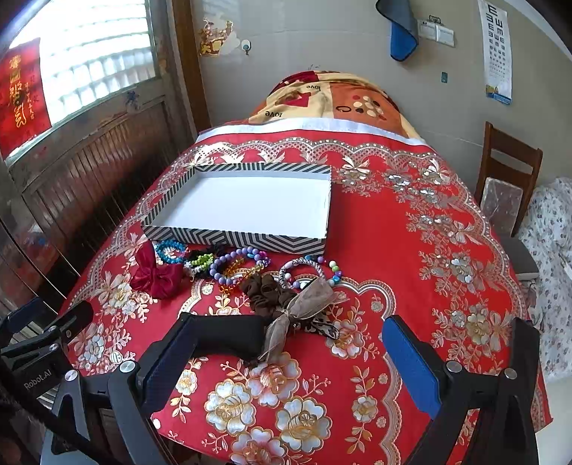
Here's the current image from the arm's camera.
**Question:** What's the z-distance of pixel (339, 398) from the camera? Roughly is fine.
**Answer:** 19 centimetres

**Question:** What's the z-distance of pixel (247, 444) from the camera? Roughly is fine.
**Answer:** 15 centimetres

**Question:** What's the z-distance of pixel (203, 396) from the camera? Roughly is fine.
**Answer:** 19 centimetres

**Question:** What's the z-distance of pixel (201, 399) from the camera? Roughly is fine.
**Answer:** 19 centimetres

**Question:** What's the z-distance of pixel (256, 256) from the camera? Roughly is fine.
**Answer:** 32 centimetres

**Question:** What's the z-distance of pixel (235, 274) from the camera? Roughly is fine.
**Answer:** 32 centimetres

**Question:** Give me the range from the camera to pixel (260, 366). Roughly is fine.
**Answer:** 22 centimetres

